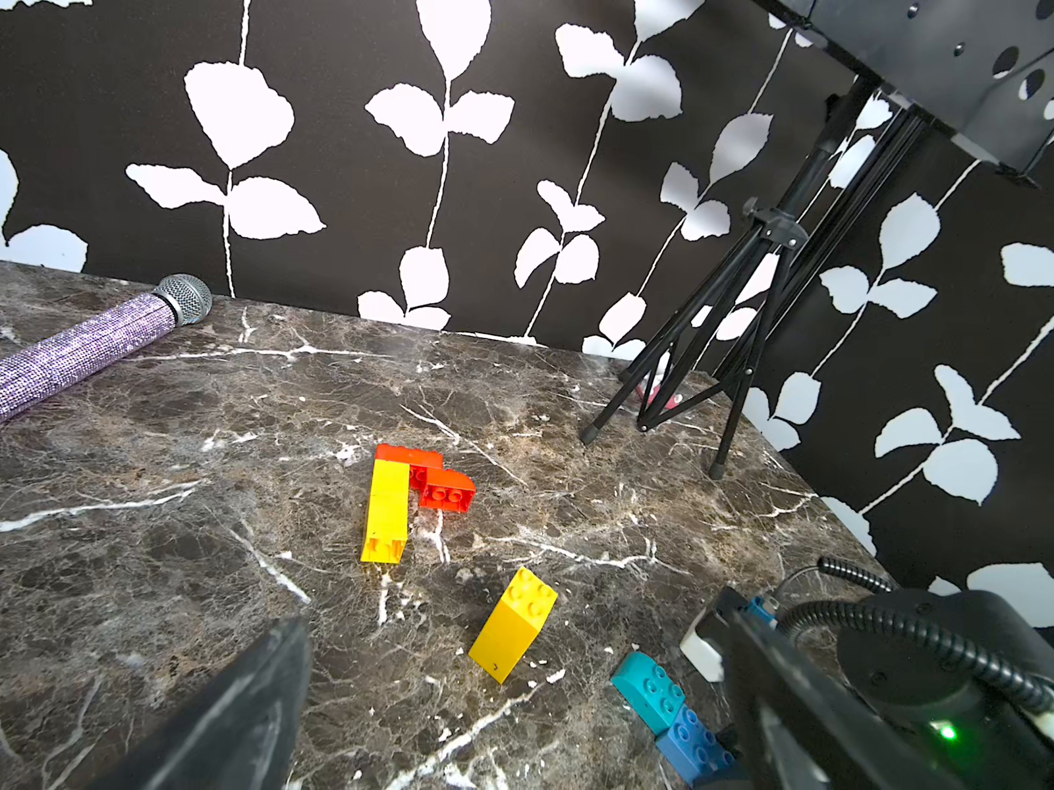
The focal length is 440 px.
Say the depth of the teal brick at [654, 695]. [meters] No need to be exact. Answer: approximately 0.34 meters
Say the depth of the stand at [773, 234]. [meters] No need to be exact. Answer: approximately 0.48 meters
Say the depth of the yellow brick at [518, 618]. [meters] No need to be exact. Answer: approximately 0.29 meters
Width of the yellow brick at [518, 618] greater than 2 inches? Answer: no
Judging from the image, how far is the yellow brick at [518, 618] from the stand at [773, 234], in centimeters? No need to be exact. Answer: approximately 45 centimeters
